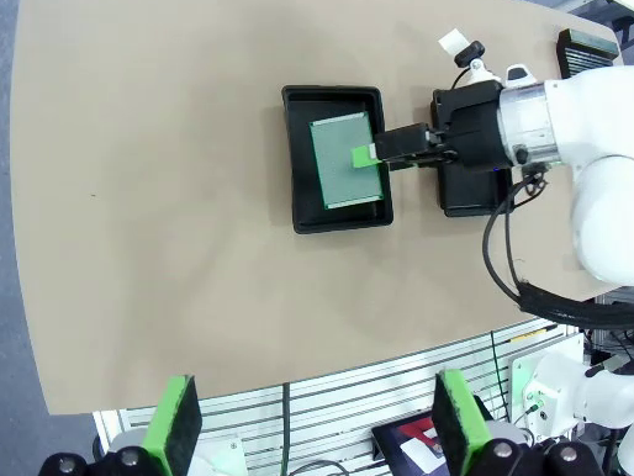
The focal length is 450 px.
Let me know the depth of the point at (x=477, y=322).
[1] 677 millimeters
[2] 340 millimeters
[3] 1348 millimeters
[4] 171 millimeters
[1] 677 millimeters
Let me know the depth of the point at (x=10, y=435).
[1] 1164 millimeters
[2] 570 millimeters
[1] 1164 millimeters
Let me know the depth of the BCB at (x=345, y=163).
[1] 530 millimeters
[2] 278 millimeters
[1] 530 millimeters
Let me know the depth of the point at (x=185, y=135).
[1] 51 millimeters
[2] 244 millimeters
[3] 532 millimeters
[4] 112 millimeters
[3] 532 millimeters
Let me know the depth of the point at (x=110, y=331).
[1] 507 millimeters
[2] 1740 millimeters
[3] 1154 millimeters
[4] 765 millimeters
[1] 507 millimeters
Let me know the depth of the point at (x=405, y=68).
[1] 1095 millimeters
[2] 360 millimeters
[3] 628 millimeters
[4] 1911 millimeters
[3] 628 millimeters
